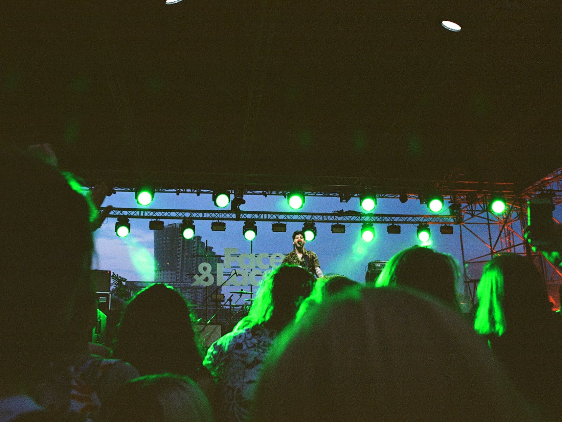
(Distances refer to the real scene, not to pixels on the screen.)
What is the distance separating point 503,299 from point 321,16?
442 cm

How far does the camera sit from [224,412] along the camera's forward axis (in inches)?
89.7

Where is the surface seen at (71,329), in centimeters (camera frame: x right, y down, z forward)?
(-57, 32, 109)

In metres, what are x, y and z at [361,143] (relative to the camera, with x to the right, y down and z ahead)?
(1.73, -1.45, 8.41)

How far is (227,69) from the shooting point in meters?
6.21

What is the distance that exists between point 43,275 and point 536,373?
205cm

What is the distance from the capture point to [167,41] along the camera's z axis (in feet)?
18.7

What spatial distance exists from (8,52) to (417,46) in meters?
5.93

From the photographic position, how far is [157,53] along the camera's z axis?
19.4ft

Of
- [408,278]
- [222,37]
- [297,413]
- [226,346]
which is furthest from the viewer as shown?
[222,37]

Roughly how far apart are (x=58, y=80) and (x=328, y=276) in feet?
19.4

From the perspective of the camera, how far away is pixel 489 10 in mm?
4758

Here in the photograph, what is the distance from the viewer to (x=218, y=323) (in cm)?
940

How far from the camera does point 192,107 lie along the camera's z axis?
720cm

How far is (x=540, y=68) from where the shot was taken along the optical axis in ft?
19.9

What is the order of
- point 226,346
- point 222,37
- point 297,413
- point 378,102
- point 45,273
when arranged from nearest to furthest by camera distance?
point 297,413 < point 45,273 < point 226,346 < point 222,37 < point 378,102

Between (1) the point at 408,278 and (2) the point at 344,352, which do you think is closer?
(2) the point at 344,352

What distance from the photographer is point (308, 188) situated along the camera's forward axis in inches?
375

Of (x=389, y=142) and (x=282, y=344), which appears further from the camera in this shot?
(x=389, y=142)

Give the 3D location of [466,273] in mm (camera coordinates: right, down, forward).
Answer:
(5076, 1695, 10689)

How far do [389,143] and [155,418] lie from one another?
322 inches

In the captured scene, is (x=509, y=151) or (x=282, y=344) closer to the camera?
(x=282, y=344)

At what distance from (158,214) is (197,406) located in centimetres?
1082
